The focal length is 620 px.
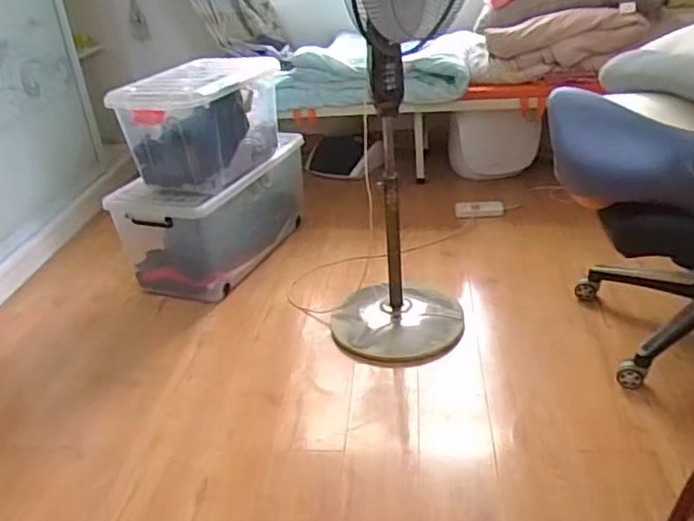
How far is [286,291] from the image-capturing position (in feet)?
6.43

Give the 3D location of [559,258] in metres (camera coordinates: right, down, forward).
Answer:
(0.700, -0.007, 2.049)

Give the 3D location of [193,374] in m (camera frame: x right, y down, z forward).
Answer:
(-0.405, 0.301, 1.640)

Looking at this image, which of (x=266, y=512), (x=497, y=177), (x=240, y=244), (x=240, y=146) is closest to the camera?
(x=266, y=512)

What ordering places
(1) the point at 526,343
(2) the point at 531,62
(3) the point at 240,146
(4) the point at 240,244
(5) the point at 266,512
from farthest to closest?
(2) the point at 531,62 → (4) the point at 240,244 → (3) the point at 240,146 → (1) the point at 526,343 → (5) the point at 266,512

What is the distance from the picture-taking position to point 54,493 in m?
1.33

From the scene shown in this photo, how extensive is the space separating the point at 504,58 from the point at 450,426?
1428 mm

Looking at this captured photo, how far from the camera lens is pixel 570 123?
1321 millimetres

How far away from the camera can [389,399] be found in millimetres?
1569

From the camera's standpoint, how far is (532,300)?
1.86 m

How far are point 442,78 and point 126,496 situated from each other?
1674 mm

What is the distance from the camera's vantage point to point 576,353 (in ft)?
5.31

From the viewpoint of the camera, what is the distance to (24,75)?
2.05 metres

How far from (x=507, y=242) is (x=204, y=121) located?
3.651 feet

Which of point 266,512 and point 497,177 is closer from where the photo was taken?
point 266,512

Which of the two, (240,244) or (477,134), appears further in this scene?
(477,134)

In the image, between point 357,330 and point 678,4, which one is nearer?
point 357,330

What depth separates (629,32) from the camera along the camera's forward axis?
83.93 inches

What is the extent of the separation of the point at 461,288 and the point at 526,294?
0.20 m

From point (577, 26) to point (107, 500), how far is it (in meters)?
2.05

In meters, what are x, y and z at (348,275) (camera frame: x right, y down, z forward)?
(0.004, 0.050, 2.042)

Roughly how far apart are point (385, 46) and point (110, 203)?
1006mm

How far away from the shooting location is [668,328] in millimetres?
1468
